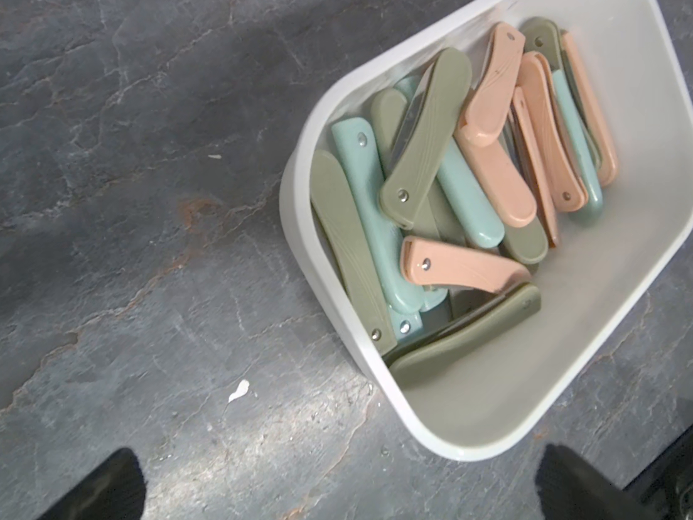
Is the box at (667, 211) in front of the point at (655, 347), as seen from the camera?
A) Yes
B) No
A
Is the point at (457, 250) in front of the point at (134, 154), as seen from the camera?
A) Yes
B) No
B
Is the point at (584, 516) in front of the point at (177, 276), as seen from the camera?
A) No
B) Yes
B
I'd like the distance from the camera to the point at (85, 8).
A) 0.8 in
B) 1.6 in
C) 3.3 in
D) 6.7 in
D
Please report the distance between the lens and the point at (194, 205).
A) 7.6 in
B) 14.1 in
A
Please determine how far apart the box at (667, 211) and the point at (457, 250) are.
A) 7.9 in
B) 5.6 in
B
